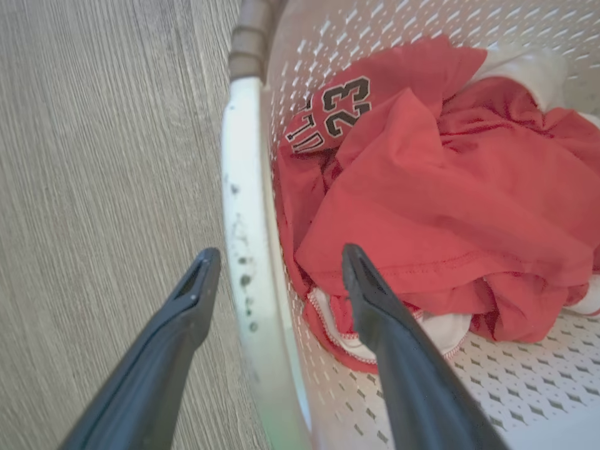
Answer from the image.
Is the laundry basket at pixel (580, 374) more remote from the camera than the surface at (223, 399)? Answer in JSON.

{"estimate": false}

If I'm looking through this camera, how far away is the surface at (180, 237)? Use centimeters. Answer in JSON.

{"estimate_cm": 24.4}

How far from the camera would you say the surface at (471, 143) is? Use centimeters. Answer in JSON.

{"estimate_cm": 19.8}

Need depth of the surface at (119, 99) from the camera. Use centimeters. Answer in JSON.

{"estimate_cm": 23.2}

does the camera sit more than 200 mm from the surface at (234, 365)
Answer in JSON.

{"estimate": true}

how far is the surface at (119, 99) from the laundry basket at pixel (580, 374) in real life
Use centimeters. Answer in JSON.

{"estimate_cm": 36.7}

